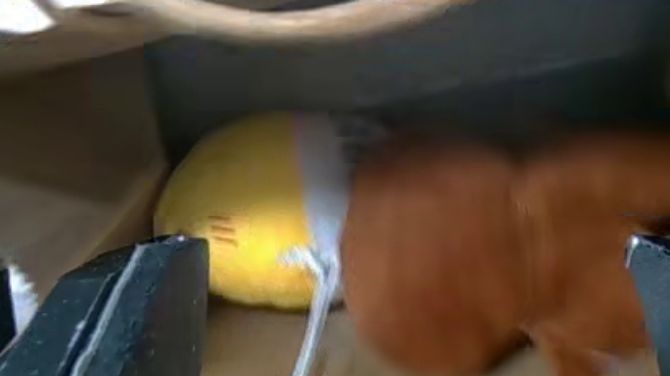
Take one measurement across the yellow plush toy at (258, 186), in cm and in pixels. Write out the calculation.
Actual size ≈ 6.3 cm
Edges: (226, 298), (280, 114)
Apparent size = √((280 − 226)² + (298 − 114)²) = 192 px
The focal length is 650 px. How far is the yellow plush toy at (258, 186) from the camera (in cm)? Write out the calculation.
Distance from the camera = focal length × actual size ÷ apparent size = 650 × 6.3 ÷ 192 = 21.3 cm
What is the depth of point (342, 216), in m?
0.20
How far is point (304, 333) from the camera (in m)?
0.21
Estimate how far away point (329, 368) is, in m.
0.20
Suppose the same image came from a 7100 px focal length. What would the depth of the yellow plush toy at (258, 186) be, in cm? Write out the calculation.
Distance from the camera = focal length × actual size ÷ apparent size = 7100 × 6.3 ÷ 192 = 233.0 cm
